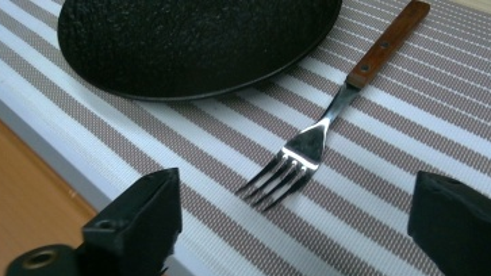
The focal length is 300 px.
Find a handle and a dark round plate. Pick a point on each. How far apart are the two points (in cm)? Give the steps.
Handle: at (396, 33), depth ≈ 20.3 cm
Dark round plate: at (156, 50), depth ≈ 21.3 cm
Difference in the image plane ≈ 17.1 cm
Depth difference = 21.3 − 20.3 = 1.0 cm
Distance = √(difference in the image plane² + depth difference²) = √(17.1² + 1.0²) = 17.1 cm
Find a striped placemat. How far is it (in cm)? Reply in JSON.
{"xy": [321, 260], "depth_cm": 14.6}
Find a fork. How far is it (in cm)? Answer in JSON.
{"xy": [292, 165], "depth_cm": 17.2}
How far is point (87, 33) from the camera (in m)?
0.215
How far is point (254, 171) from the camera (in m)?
0.172
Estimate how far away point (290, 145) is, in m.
0.178
